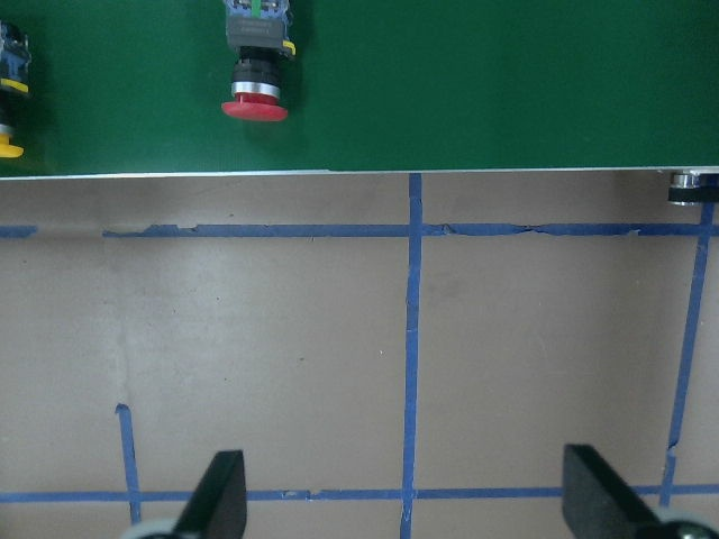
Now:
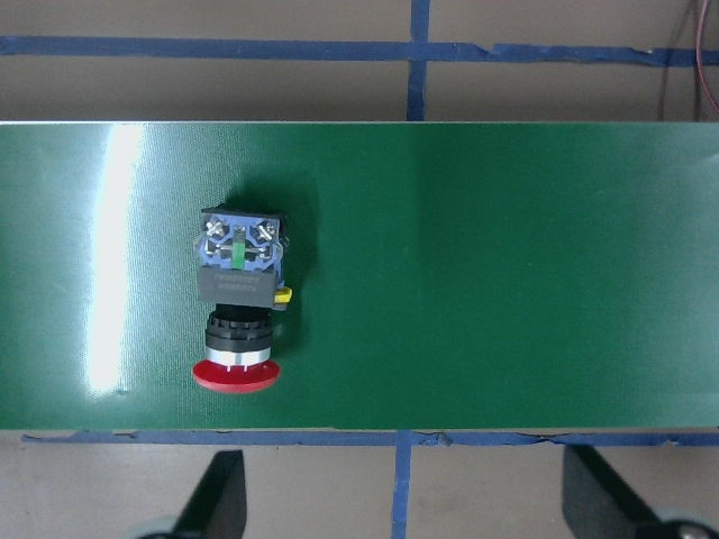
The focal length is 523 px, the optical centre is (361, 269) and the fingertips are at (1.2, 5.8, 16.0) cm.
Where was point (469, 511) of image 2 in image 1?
[470, 295]
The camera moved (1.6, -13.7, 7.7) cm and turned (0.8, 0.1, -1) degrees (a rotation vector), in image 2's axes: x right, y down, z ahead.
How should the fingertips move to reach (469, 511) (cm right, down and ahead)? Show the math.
In image 1: (470, 295)
Lens distortion: small
With the camera's turn undone = (470, 295) rotated by (-0.8, -0.1, 1) degrees = (469, 304)
Parallax in y = 304 - 511 = -207 px
Pixels from centre = 304 - 269 = 35 px
Depth = (focal length * move down - pixels from centre * move ahead) / parallax = (523 * (-13.7) - 35 * 7.7) / (-207) = (-7165.1 - 269.5) / (-207) = -7434.6 / (-207) = 35.9 cm
Right of the camera = (x - centre x) * depth / focal length = (469 - 361) * 35.9 / 523 = 7.4 cm
Down from the camera = (y - centre y) * depth / focal length = (511 - 269) * 35.9 / 523 = 16.6 cm
Offset = (right, down, depth) - fingertips = (7.4, 16.6, 35.9) - (1.2, 5.8, 16.0) = (6.2, 10.8, 19.9) cm
Between the fingers? no
